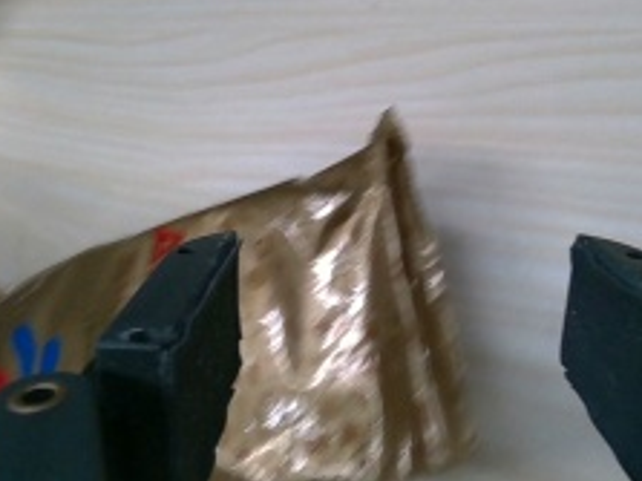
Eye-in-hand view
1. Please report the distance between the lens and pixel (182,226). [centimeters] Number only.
19
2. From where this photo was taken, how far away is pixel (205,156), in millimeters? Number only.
255
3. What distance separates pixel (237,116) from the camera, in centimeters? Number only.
26
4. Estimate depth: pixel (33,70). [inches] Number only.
14
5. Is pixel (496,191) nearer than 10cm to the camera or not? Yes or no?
No.
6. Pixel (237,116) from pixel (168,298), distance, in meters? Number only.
0.19
